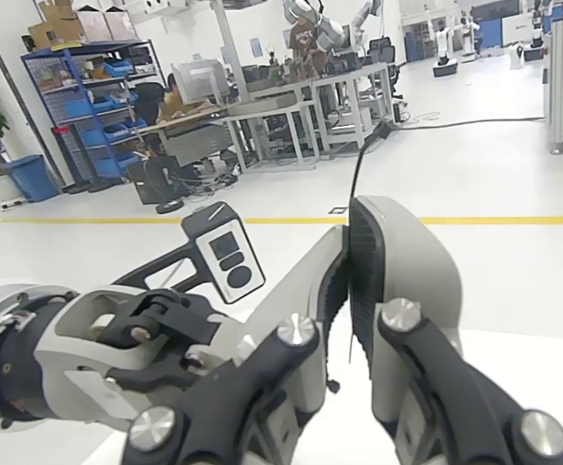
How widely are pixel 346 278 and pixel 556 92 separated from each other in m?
3.234

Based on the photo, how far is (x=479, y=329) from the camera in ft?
4.474

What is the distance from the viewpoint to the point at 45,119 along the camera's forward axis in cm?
474.5

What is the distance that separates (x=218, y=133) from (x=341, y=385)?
402.7 cm

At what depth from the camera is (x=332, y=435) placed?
41.2cm

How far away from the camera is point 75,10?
14.545ft

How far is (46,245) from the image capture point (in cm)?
370.7

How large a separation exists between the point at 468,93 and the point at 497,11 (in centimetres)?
164.0

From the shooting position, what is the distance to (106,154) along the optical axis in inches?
197.09

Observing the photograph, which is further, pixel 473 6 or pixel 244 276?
pixel 473 6

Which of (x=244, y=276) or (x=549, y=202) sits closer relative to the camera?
(x=244, y=276)

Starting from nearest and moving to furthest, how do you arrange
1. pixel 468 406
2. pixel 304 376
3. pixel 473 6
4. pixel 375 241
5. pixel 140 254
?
pixel 468 406 → pixel 304 376 → pixel 375 241 → pixel 140 254 → pixel 473 6

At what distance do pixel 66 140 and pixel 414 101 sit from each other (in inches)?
167.34

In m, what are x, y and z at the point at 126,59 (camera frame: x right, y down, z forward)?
(-1.774, -2.064, 4.945)

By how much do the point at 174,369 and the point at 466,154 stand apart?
11.057ft

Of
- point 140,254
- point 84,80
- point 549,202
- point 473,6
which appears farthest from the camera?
point 473,6

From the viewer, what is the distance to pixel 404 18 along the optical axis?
5.520 m

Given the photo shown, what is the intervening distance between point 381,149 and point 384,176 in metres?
0.839

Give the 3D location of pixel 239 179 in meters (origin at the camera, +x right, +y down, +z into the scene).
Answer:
(-0.380, -0.555, 4.135)

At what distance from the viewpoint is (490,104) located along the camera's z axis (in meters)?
4.152

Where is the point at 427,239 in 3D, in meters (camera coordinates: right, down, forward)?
(0.040, 0.002, 0.101)

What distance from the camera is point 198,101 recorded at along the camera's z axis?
13.914 feet

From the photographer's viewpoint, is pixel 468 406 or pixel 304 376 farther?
pixel 304 376
